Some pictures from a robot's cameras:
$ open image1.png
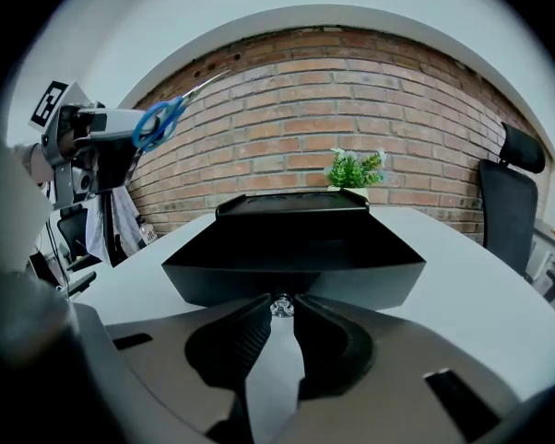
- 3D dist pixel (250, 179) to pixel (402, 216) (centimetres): 53
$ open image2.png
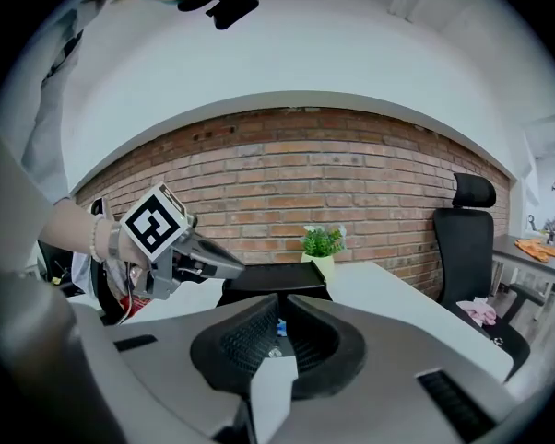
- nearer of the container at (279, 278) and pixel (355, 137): container at (279, 278)
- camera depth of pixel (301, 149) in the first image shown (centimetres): 44
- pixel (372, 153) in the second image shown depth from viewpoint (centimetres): 52
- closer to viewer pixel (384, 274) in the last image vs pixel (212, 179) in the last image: pixel (384, 274) in the last image
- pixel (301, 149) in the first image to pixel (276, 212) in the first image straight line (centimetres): 33
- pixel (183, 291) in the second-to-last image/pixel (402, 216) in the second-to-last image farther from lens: pixel (402, 216) in the second-to-last image
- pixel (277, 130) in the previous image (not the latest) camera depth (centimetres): 43
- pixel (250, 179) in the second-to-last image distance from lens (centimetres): 51
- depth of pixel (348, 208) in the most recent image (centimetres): 56
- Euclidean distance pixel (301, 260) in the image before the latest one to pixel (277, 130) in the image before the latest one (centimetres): 44
